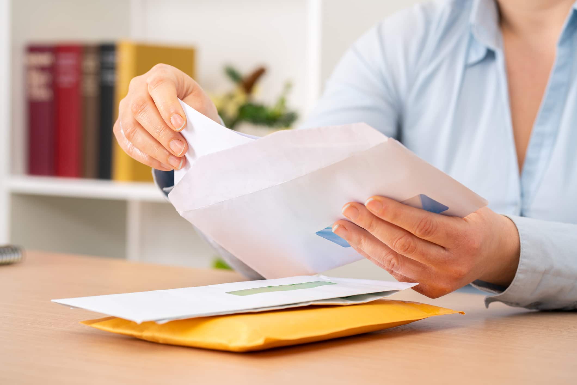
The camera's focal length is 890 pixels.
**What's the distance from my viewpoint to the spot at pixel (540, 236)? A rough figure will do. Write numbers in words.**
eighty-eight centimetres

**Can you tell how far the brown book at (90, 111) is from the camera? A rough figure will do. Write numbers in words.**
one hundred forty-eight centimetres

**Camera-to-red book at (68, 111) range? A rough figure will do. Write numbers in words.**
one hundred forty-nine centimetres

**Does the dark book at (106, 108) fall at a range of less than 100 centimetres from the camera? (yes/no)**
no

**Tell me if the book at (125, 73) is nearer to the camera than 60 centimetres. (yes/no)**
no

